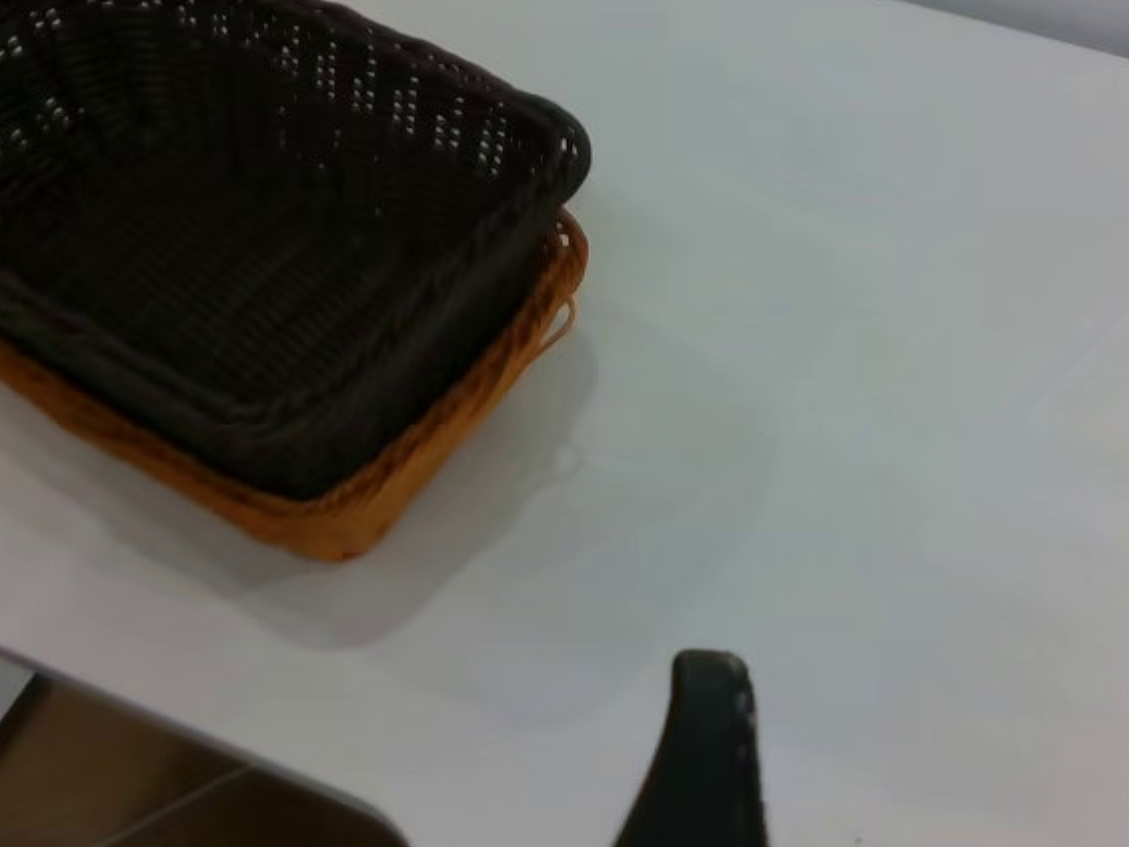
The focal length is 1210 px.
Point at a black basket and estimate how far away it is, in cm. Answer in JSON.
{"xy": [239, 235], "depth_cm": 60.4}
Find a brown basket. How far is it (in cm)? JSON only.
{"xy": [341, 511], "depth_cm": 45.2}
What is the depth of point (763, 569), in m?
0.53
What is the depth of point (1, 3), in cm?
55.9
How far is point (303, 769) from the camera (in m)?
0.48
